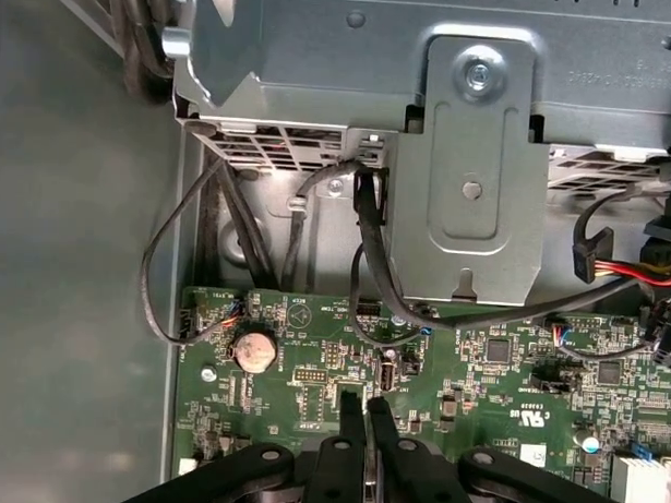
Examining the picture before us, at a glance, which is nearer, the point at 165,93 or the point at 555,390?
the point at 165,93

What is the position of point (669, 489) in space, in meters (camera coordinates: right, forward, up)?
(0.168, 0.213, -0.120)

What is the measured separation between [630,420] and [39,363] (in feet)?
0.874

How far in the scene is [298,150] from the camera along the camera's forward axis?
0.182 m

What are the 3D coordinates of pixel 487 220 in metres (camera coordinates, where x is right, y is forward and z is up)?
(0.049, 0.140, 0.010)

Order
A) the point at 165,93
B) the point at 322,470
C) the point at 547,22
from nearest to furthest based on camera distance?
the point at 322,470, the point at 547,22, the point at 165,93

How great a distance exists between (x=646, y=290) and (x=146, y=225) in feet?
0.809

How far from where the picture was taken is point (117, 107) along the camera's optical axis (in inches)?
6.10

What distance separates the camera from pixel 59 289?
127 mm

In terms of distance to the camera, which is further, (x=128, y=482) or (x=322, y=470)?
(x=128, y=482)

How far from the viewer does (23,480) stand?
0.116 metres

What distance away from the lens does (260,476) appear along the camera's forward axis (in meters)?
0.098

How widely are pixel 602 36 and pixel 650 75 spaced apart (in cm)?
2.0

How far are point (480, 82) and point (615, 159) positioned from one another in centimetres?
5.6

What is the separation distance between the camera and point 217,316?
0.224 m

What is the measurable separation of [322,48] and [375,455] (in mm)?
125

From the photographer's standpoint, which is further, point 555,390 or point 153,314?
point 555,390

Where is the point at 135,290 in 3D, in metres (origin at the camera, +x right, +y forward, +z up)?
(-0.083, 0.178, -0.016)

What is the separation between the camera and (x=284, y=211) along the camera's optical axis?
0.793 feet

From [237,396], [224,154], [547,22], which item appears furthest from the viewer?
[237,396]

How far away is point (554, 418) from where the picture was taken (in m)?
0.223

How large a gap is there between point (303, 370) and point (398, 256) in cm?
10.9

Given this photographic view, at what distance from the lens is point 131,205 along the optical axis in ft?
0.555
